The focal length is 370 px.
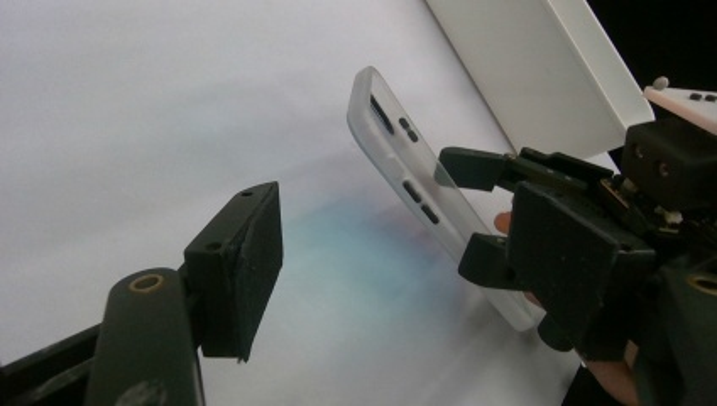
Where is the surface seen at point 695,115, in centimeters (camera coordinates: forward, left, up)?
(17.0, -15.8, 4.1)

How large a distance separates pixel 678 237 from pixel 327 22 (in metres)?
0.263

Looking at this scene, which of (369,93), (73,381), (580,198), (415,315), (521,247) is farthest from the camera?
(415,315)

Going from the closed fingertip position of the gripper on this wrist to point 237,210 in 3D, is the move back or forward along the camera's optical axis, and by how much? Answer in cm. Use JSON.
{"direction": "back", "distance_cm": 3.0}

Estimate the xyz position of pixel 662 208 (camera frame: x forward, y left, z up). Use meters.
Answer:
(0.176, -0.147, -0.003)

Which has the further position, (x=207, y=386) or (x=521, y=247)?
(x=207, y=386)

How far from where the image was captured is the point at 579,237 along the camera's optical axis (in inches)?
3.07

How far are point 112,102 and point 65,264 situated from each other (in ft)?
0.269

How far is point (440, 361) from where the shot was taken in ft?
0.767

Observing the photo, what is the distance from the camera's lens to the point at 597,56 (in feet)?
1.202

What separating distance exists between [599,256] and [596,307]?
1.0cm

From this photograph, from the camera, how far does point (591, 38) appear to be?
365 mm

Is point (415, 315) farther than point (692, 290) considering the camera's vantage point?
Yes

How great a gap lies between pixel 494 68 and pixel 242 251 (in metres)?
0.347

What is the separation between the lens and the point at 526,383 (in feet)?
0.881

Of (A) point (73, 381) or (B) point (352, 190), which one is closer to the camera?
(A) point (73, 381)

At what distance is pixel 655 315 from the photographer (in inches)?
2.60

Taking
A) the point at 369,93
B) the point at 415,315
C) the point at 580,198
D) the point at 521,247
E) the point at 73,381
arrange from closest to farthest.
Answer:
the point at 73,381, the point at 521,247, the point at 369,93, the point at 580,198, the point at 415,315

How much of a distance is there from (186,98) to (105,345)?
0.595 ft

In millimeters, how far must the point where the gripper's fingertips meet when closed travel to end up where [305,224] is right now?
113

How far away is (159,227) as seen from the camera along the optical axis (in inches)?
6.85

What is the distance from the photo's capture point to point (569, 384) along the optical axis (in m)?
0.293

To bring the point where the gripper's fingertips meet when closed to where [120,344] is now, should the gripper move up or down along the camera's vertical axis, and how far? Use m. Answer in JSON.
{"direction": "down", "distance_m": 0.018}

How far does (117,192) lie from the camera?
169mm

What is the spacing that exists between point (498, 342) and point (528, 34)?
0.851 feet

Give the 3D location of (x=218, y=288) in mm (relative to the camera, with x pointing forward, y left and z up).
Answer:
(66, 25, -15)

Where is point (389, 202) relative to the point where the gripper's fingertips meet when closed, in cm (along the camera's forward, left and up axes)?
(14.6, -1.2, 0.3)
